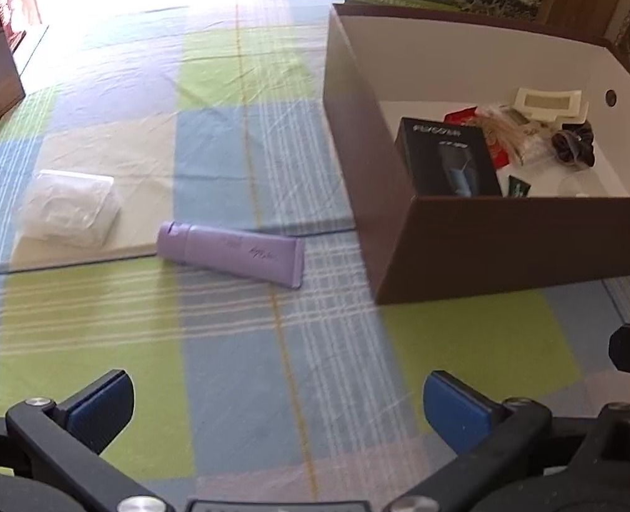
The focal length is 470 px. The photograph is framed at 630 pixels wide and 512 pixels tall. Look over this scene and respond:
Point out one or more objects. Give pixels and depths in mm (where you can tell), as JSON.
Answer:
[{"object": "brown box", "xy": [507, 245], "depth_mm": 299}, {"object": "black shaver box", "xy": [447, 164], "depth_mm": 374}, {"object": "clear plastic packet", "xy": [70, 209]}, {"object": "lilac tube", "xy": [232, 253], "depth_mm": 345}]

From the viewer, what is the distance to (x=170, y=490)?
25.3 centimetres

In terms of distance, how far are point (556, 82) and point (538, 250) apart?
0.299 m

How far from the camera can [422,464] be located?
0.278 metres

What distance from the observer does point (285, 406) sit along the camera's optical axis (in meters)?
0.295

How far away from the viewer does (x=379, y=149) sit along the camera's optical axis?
0.298m

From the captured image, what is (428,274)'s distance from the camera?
1.038 ft

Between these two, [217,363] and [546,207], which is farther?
[217,363]

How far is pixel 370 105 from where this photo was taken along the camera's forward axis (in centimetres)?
30.4

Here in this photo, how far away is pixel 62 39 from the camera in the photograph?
53.8 centimetres

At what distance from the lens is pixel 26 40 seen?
53.6 cm

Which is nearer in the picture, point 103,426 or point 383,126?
point 103,426

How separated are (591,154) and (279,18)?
1.445 ft

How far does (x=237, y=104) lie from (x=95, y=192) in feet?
0.617

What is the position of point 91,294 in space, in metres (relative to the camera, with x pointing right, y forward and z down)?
(-0.172, 0.329, 0.029)

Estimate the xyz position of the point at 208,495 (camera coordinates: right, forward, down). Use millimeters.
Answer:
(-63, 255, 148)

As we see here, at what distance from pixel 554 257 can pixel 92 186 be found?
37.2 centimetres

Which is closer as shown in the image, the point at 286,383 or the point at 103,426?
the point at 103,426
